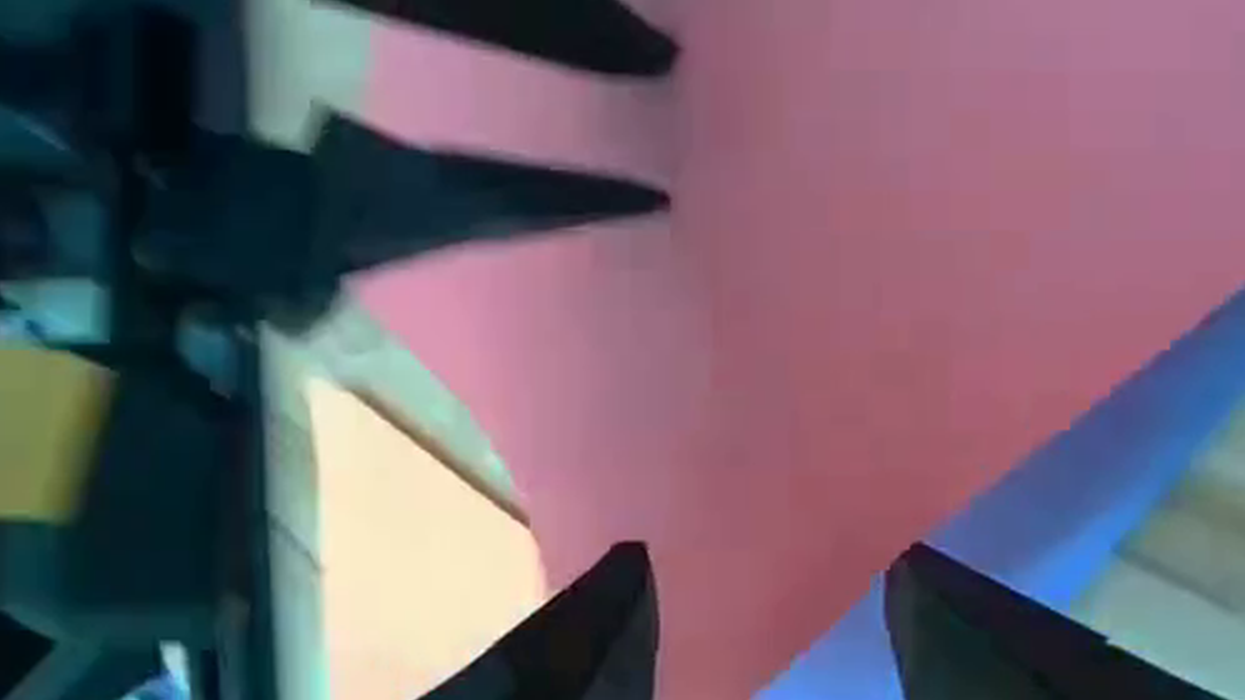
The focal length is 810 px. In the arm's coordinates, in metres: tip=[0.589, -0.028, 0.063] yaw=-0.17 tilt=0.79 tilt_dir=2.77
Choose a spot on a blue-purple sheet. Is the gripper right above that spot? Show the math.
Blue-purple sheet: pixel (1086, 491)
Spot straight below the gripper: (985, 498)
Gap right in the picture ≈ 0.017 m
Gap up in the picture ≈ 0.005 m
Picture right, in the arm's axes = (cos(yaw), sin(yaw)) = (cos(-0.17), sin(-0.17)) = (0.986, -0.169)
Picture up, in the arm's axes = (-sin(yaw), cos(yaw)) = (0.169, 0.986)
Move = gap right × picture right + gap up × picture up = 0.017 × (0.986, -0.169) + 0.005 × (0.169, 0.986) = (0.018, 0.002) m
Target = tip + move = (0.589, -0.028) + (0.018, 0.002) = (0.607, -0.026) m
Distance to move = √(0.018² + 0.002²) = 0.018 m
Lined up (within 0.02 m)? 0.018 < 0.02, so yes
